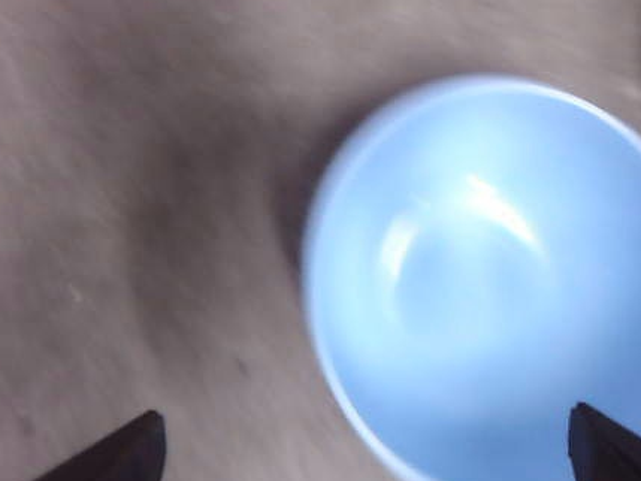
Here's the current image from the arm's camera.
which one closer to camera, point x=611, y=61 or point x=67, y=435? point x=67, y=435
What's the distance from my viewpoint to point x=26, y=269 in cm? 24.9
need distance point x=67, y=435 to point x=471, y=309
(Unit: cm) 15.0
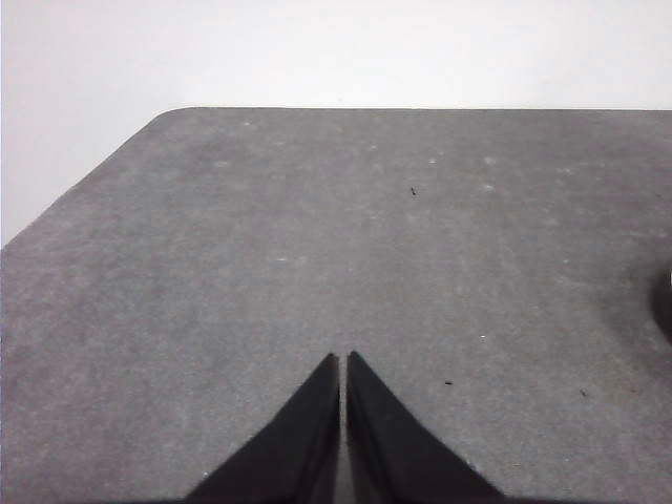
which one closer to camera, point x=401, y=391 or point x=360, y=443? point x=360, y=443
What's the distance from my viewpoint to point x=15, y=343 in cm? 29.4
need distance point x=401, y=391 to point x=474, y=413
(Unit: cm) 3.9
